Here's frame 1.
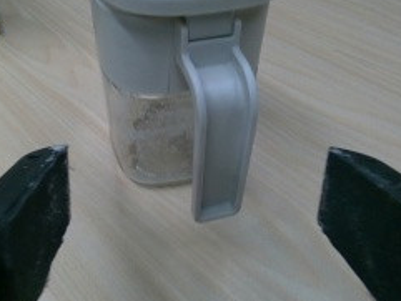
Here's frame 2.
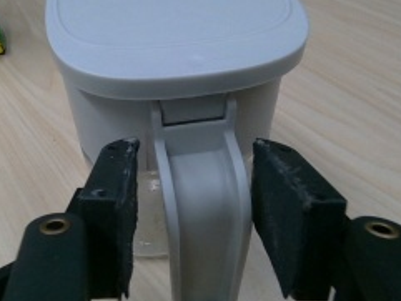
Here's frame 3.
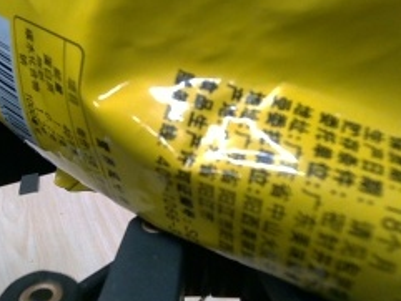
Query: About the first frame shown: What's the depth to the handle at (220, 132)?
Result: 13.3 cm
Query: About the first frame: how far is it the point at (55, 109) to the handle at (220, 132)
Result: 15.0 cm
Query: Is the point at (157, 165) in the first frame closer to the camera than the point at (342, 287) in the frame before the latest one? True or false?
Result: False
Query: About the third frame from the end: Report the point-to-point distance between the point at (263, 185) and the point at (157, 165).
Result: 6.2 cm
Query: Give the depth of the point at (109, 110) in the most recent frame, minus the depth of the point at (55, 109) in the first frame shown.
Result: -17.6 cm
